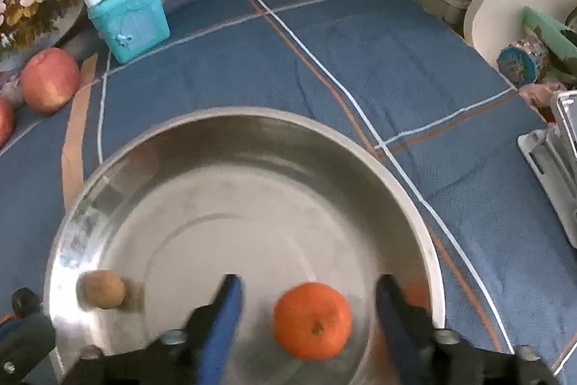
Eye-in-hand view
Would a ruler show the orange as wider than 2 centimeters? Answer: yep
How far is the steel bowl at x=232, y=125 from the orange at x=312, y=320 in cm? Answer: 12.8
Figure out whether the orange or the steel bowl is nearer the camera. Answer: orange
